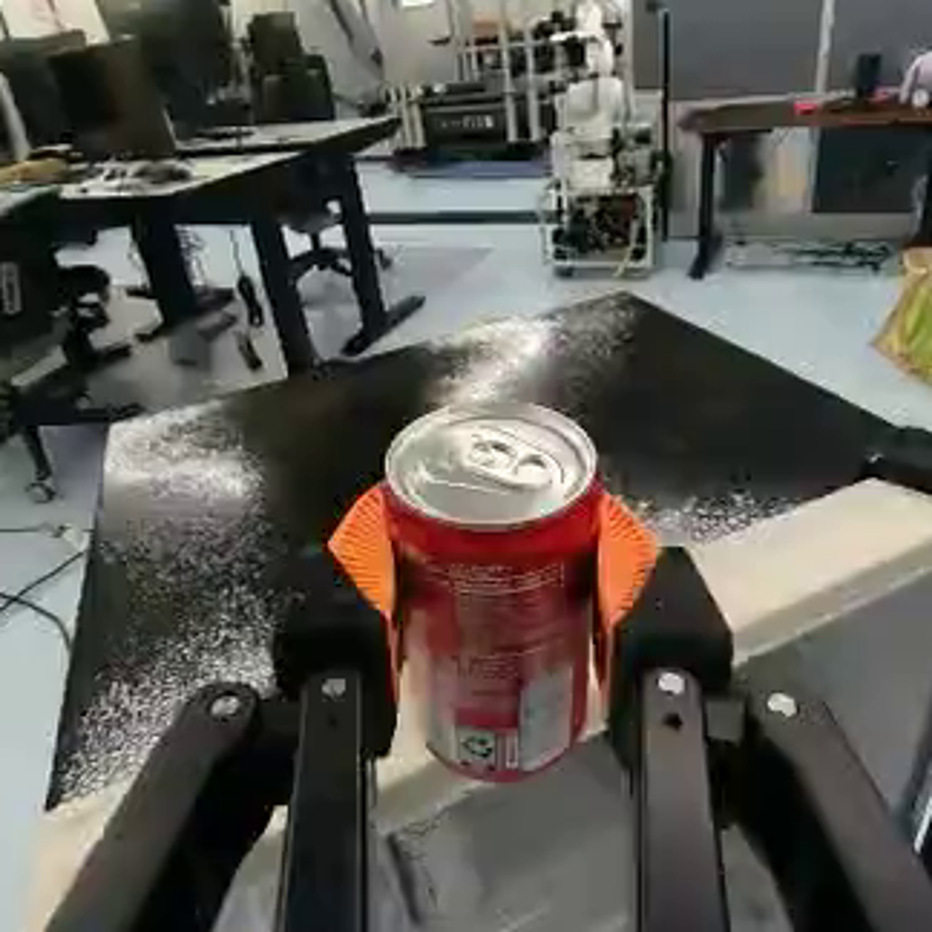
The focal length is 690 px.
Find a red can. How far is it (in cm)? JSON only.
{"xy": [493, 481], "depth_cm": 16.6}
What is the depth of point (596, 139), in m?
3.004
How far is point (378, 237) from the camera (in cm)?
428.7
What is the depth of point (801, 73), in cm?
309.2
